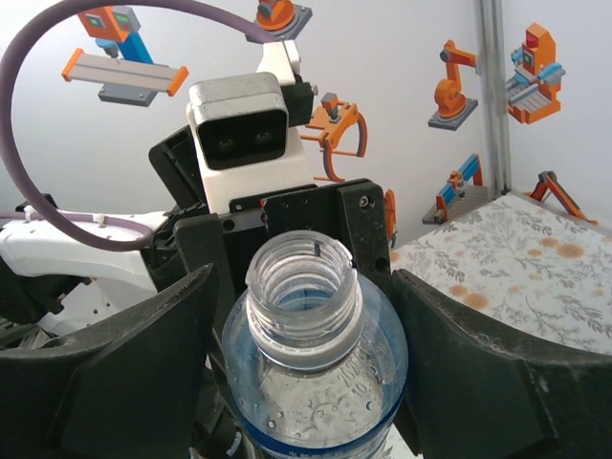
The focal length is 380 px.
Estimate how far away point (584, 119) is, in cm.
66.6
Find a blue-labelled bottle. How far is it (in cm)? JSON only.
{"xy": [316, 348], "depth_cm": 10.6}
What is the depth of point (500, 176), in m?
0.916
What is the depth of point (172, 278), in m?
0.303
